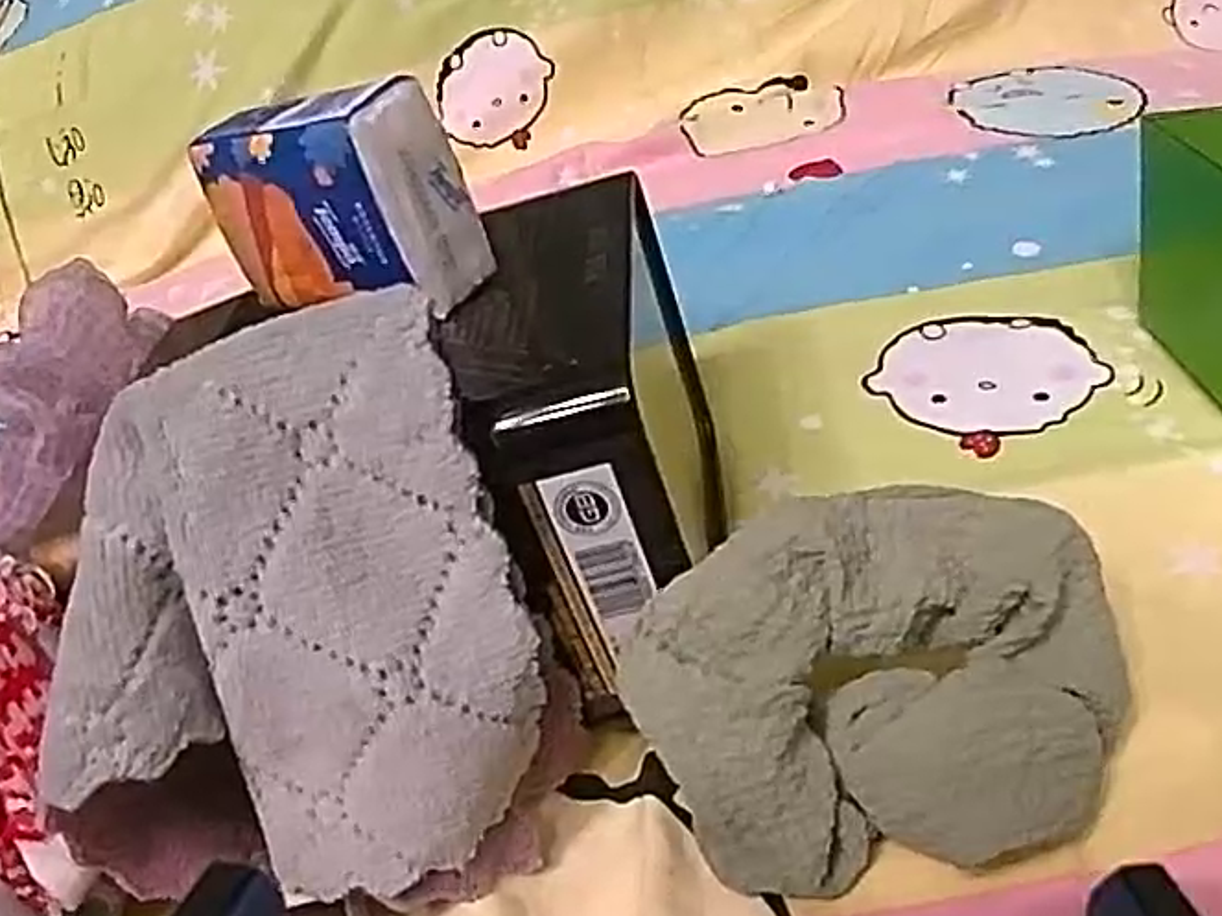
Question: Measured horizontally, which side edge of the photo is a shorter distance from the sage green scrunchie: left or right?
Answer: Right

Question: The sage green scrunchie would fall on which page of a book spread, left or right, if the image is printed as-is?
Answer: Right

